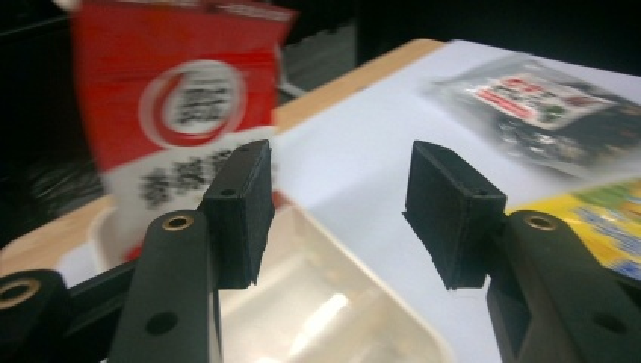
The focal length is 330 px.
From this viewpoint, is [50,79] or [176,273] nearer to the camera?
[176,273]

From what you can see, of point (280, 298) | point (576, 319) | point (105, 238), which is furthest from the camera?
point (280, 298)

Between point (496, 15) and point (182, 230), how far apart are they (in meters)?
0.910

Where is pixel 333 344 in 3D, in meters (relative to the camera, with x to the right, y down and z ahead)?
(0.009, 0.116, 0.234)

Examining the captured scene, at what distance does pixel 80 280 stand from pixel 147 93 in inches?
9.18

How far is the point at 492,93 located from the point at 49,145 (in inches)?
73.62

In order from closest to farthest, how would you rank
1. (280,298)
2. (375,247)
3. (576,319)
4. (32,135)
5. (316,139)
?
(576,319) < (280,298) < (375,247) < (316,139) < (32,135)

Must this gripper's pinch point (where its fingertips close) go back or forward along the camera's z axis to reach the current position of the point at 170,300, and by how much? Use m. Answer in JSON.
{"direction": "back", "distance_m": 0.053}

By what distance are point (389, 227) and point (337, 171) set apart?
3.98 inches

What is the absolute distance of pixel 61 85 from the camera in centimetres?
130.8

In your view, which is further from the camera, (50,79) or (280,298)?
(50,79)

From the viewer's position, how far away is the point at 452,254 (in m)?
0.083

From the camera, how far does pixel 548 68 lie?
47.7 cm

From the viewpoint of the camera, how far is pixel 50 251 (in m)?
0.377

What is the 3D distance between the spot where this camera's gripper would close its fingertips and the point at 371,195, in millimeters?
253

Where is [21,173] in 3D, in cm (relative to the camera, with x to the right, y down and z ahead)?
(-145.4, -4.2, 158.5)

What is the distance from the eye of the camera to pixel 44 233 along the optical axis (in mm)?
401

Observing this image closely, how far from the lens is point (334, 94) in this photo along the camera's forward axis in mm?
570

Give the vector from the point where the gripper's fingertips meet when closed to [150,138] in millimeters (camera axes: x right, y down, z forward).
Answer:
(-115, -23, 104)

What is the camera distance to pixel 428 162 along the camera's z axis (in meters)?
0.096

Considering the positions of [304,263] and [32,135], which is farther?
[32,135]

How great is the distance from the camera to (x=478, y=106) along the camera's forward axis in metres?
0.442

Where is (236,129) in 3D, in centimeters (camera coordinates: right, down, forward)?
(-7.0, -4.3, 27.1)

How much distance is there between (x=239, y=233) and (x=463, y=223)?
0.054m

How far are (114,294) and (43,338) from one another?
0.58 inches

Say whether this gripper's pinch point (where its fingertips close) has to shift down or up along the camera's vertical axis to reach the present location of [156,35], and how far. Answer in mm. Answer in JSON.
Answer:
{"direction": "up", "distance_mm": 79}

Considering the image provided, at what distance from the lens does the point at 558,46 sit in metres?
0.605
